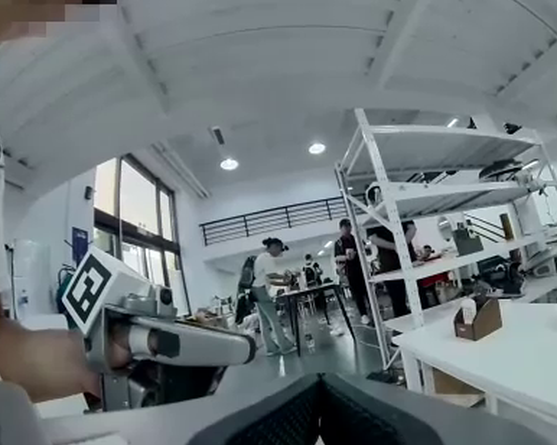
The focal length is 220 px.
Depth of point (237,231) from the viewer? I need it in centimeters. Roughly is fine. 681
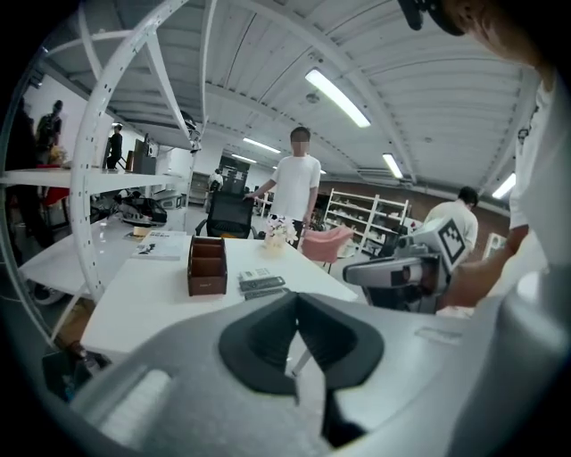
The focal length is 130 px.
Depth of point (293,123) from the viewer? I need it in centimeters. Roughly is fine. 269
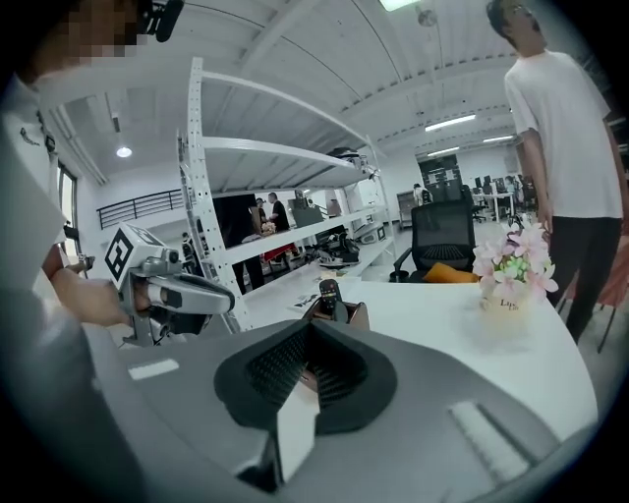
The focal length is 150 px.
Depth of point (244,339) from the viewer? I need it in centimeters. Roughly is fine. 7
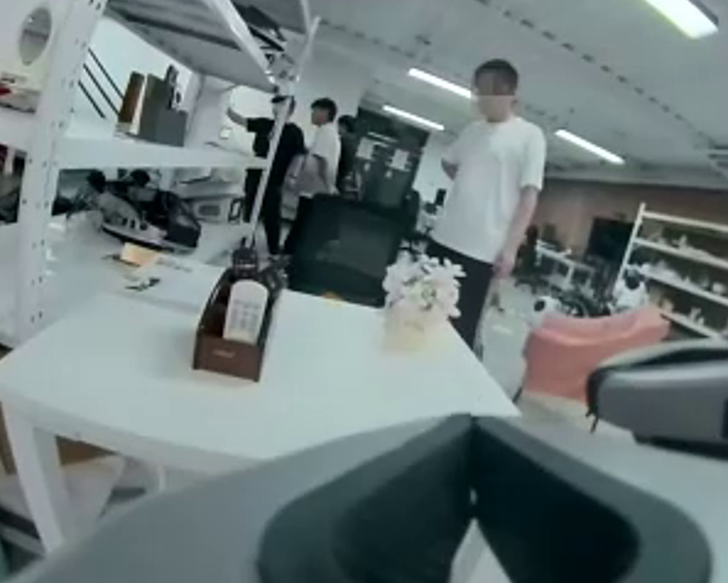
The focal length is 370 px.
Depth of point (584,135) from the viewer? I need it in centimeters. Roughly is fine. 406
